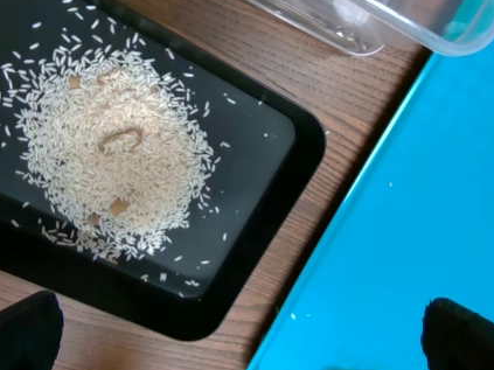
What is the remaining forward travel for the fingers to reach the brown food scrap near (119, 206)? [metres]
approx. 0.167 metres
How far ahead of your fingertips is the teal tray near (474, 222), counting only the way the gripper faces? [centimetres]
approx. 19.7 centimetres
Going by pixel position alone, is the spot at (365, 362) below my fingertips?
yes
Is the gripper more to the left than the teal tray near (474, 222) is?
yes
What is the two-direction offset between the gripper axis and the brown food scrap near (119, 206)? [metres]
left: 0.090 metres, down: 0.067 metres
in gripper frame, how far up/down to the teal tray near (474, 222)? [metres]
down: 0.100 metres
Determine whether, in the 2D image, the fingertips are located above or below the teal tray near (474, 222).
below
